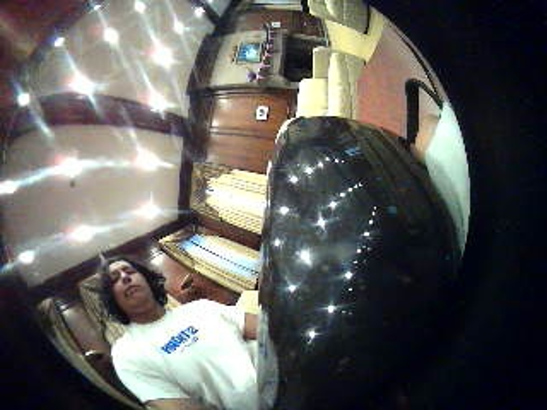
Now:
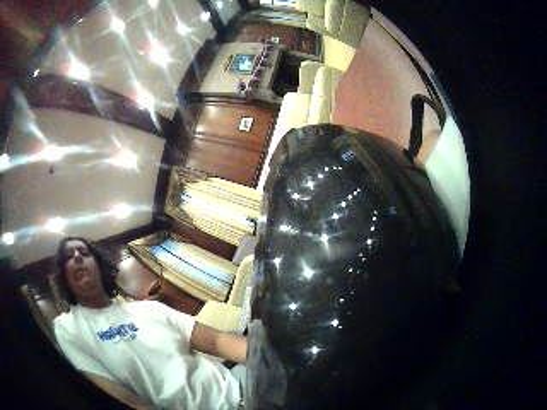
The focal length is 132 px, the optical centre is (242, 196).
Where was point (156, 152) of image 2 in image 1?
[174, 152]
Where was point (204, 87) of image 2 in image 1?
[213, 81]
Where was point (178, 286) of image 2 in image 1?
[210, 277]
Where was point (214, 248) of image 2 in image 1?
[241, 239]
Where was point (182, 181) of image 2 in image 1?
[204, 177]
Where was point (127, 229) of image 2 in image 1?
[154, 228]
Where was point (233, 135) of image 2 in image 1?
[250, 126]
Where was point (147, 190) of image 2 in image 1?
[171, 189]
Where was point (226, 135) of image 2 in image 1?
[243, 126]
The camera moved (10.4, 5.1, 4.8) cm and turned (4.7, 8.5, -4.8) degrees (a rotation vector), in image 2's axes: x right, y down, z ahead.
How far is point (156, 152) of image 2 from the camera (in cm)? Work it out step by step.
In image 1: (174, 152)
Lens distortion: too large to triangulate
Estimated depth ≈ 370.7 cm
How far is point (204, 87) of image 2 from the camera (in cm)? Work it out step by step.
In image 1: (213, 81)
Lens distortion: too large to triangulate
Estimated depth ≈ 326.9 cm
